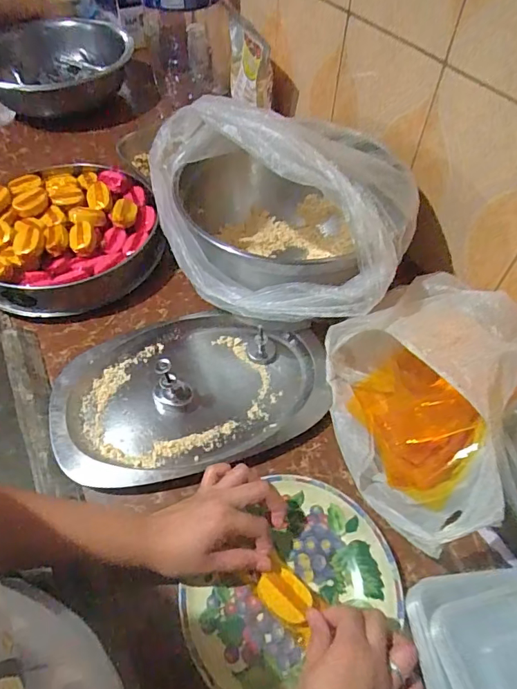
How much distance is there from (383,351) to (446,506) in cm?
18.8

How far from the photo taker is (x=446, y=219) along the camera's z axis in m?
0.645

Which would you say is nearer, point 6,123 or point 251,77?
point 251,77

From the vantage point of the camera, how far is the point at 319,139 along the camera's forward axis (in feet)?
1.950

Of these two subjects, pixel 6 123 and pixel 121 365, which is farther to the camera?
pixel 6 123

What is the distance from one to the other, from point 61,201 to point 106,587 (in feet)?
1.854

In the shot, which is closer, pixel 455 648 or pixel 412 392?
pixel 455 648

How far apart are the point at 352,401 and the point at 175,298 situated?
1.007ft

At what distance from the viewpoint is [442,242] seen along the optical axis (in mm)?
579

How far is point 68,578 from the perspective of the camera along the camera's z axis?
449 millimetres

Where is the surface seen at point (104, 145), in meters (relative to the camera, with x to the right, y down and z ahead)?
(-0.330, -0.425, 0.932)

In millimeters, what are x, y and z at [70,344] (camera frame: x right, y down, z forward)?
(-270, 0, 638)

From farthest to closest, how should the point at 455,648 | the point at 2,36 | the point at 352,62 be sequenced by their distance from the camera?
the point at 2,36, the point at 352,62, the point at 455,648

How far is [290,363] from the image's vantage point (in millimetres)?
618

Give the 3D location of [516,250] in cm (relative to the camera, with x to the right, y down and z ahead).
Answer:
(31.9, -11.7, 56.6)

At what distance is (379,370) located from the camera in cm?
57.5

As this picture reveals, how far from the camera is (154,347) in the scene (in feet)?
2.077

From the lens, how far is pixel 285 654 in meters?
0.429

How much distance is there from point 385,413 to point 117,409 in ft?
1.100

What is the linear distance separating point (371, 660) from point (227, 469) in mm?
205

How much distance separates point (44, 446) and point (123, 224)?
14.05 inches

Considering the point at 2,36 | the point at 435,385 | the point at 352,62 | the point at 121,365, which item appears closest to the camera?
the point at 435,385

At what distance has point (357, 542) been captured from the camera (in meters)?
0.481
